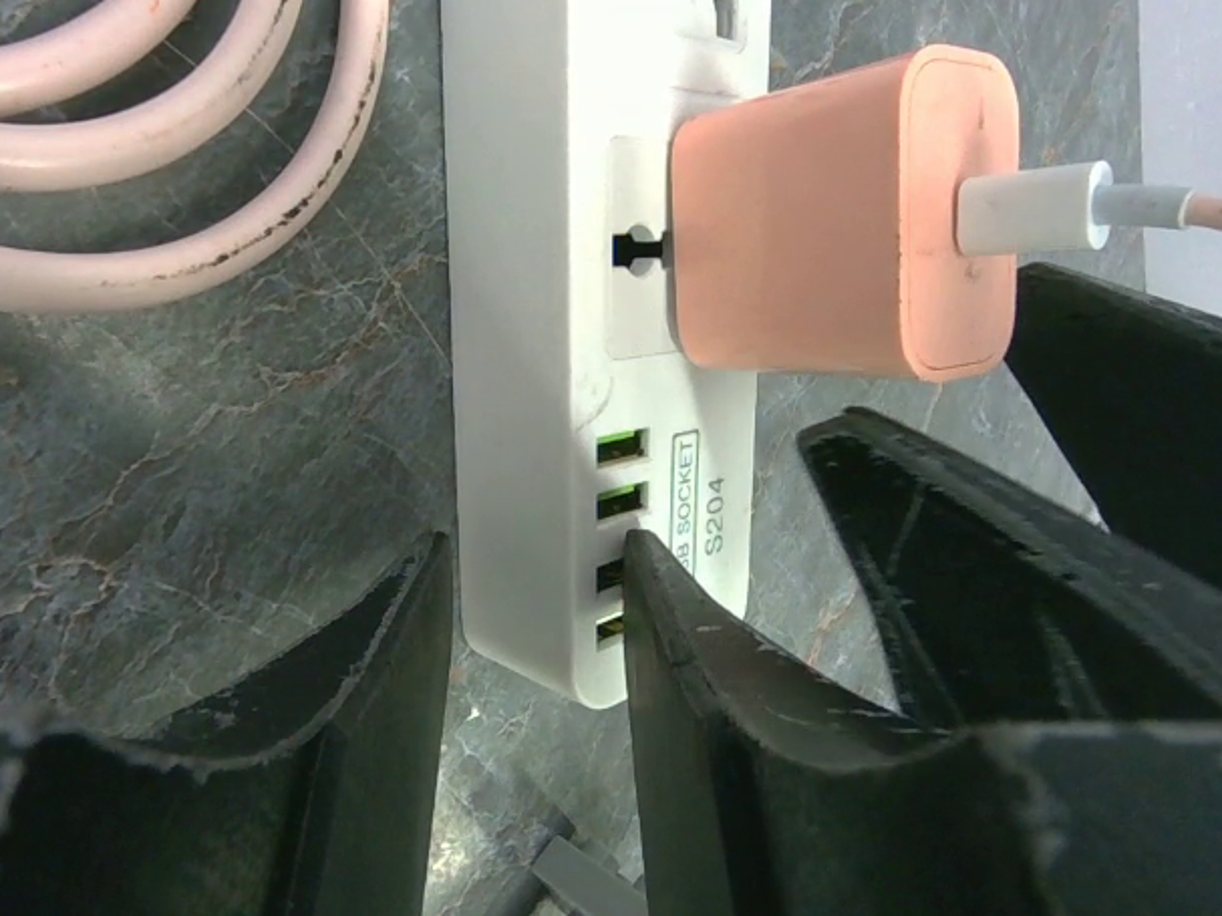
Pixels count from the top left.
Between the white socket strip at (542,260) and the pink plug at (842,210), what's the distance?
4.4 cm
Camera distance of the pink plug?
11.6 cm
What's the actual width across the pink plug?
4.2 cm
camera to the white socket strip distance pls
13.3 cm
